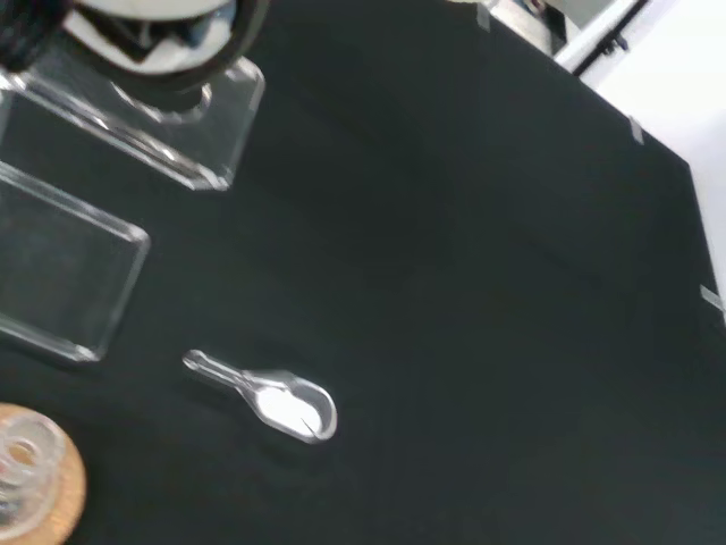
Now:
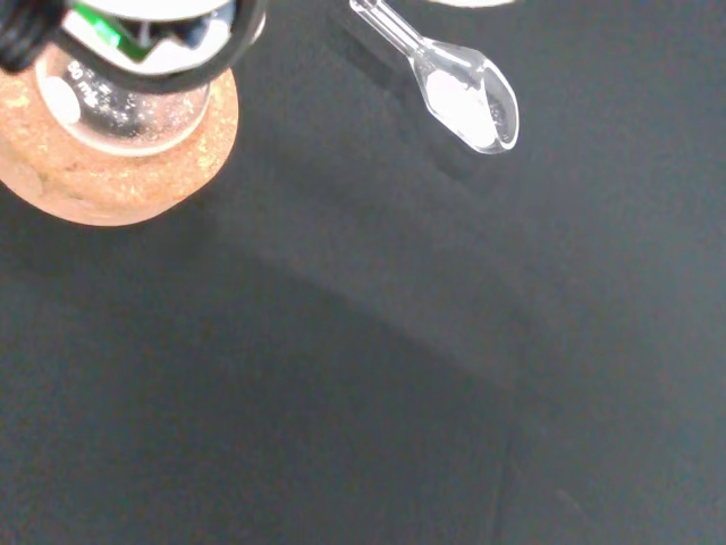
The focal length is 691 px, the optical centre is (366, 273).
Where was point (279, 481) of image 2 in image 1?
out of view
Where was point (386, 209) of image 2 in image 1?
[224, 508]
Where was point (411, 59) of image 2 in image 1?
[237, 387]
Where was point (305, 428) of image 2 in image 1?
out of view
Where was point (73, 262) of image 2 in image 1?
out of view
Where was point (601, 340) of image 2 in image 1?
out of view
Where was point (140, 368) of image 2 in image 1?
out of view
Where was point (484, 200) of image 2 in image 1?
[315, 477]
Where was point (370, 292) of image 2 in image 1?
out of view
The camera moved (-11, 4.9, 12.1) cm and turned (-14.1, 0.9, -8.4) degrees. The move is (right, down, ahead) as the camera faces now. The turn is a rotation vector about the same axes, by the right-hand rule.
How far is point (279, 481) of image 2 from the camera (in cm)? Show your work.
Same point in image 1: out of view, so can't triangulate
Depth ≈ 25.2 cm
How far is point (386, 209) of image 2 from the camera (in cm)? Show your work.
Same point in image 1: (224, 508)
Lens distortion: small
Corrected for the turn = (224, 508) rotated by (14.1, -0.9, 8.4) degrees = (200, 308)
Disparity in x = 200 - 386 = -186 px
Pixels from centre = 200 - 366 = -166 px
Depth = (focal length × move right - pixels from centre × move ahead) / disparity = (691 × (-11) - (-166) × 12.1) / (-186) = (-7601 - (-2008.6)) / (-186) = -5592.4 / (-186) = 30.1 cm
